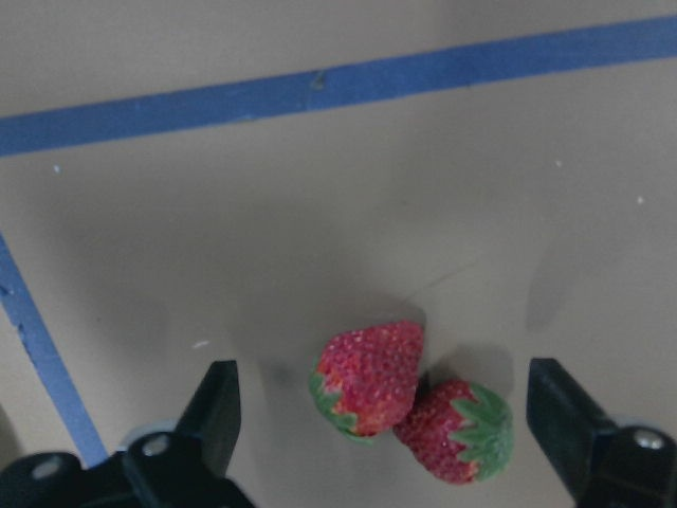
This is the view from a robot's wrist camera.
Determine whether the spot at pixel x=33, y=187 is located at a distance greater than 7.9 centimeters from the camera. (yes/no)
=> Yes
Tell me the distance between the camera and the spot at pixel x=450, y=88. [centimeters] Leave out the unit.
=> 12.7
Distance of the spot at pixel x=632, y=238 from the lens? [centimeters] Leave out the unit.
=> 14.9
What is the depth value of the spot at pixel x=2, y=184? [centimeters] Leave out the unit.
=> 13.2
